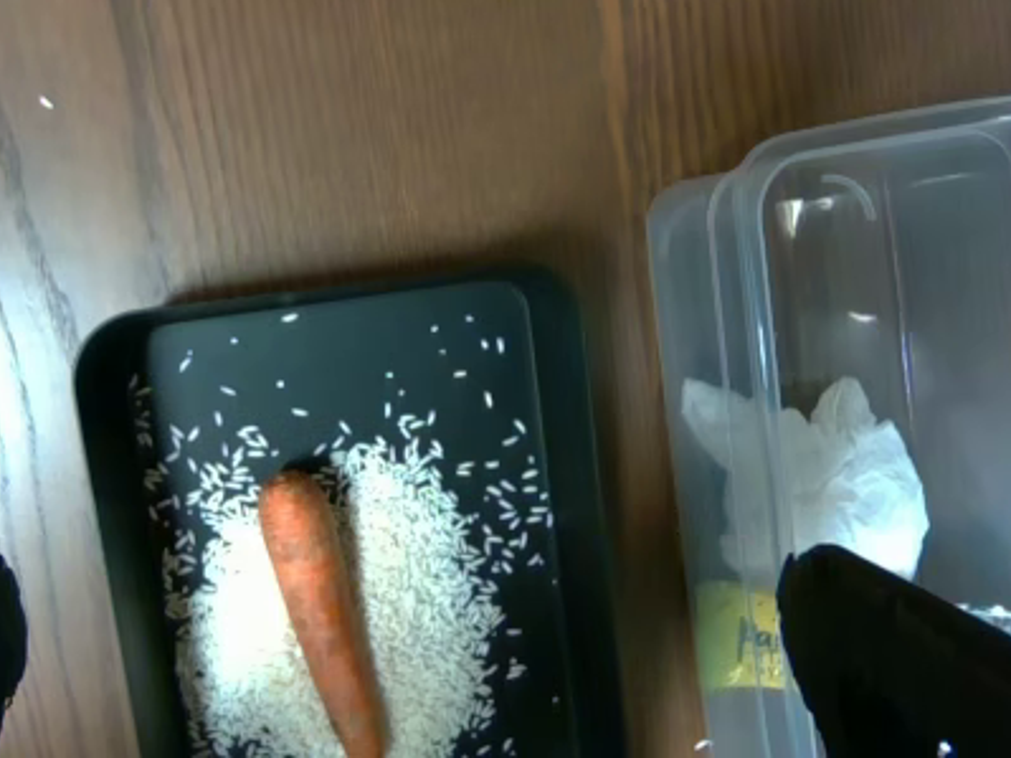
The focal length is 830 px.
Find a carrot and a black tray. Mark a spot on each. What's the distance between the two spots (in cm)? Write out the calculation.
Carrot: at (297, 518), depth: about 31.8 cm
Black tray: at (358, 353), depth: about 33.9 cm
Gap in the image plane: about 6.6 cm
Depth gap = 33.9 - 31.8 = 2.1 cm
Total distance = sqrt(gap in the image plane^2 + depth gap^2) = sqrt(6.6^2 + 2.1^2) = 6.9 cm
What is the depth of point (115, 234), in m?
0.326
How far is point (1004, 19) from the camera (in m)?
0.363
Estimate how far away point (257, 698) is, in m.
0.347
